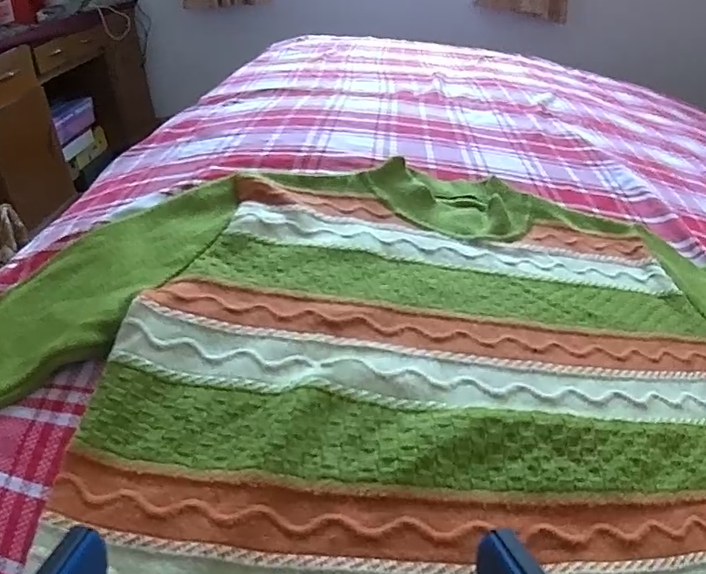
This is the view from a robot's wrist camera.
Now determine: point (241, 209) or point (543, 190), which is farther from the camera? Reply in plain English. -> Comparing point (543, 190) and point (241, 209), the more distant object is point (543, 190).
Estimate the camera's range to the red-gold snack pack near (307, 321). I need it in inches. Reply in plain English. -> This image doesn't seem to have a red-gold snack pack in it.
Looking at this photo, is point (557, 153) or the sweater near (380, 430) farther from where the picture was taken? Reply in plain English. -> Of point (557, 153) and the sweater near (380, 430), the more distant from the viewpoint is point (557, 153).
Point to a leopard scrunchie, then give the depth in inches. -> I can't tell, because I don't see any leopard scrunchie.
